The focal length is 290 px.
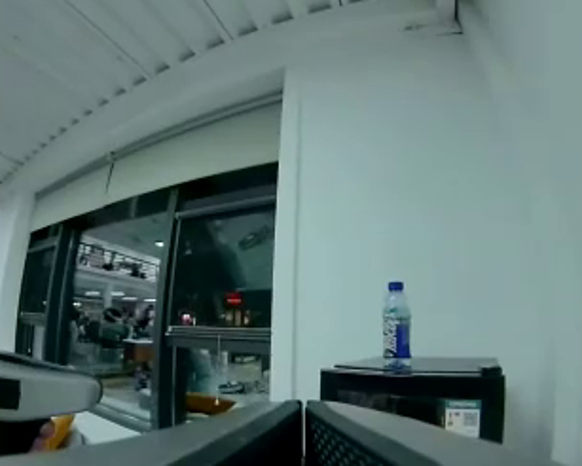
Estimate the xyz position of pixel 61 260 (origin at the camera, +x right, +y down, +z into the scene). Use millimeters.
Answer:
(-2417, 235, 2571)

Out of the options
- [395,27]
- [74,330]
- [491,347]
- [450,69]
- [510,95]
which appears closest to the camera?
[491,347]

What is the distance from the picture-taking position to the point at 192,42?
5.821ft

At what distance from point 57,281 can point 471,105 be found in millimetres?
3648

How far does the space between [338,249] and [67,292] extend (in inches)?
113.96

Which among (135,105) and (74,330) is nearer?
(135,105)

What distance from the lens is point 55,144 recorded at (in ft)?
8.580

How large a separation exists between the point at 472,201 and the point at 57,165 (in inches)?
142.43

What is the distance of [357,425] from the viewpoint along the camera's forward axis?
3.06 inches

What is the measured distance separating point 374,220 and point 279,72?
1.147 metres

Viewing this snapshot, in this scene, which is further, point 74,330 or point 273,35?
point 74,330

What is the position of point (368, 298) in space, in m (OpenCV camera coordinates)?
(0.289, 0.241, 1.014)

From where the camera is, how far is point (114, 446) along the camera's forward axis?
0.196 ft

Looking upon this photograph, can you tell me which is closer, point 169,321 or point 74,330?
point 169,321

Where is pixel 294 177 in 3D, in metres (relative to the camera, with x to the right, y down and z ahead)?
(0.016, -0.260, 1.317)

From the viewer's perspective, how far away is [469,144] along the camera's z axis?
1.037 meters

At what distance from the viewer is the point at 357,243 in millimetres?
1101

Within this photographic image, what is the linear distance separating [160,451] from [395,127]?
135.3 cm

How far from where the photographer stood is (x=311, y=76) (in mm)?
1497

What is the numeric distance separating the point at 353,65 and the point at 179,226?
4.835 ft

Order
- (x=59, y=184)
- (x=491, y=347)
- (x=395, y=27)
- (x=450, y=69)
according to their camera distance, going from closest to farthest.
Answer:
(x=491, y=347) < (x=450, y=69) < (x=395, y=27) < (x=59, y=184)

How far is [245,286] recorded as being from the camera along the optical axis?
1599 millimetres

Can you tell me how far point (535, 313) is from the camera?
2.456 ft
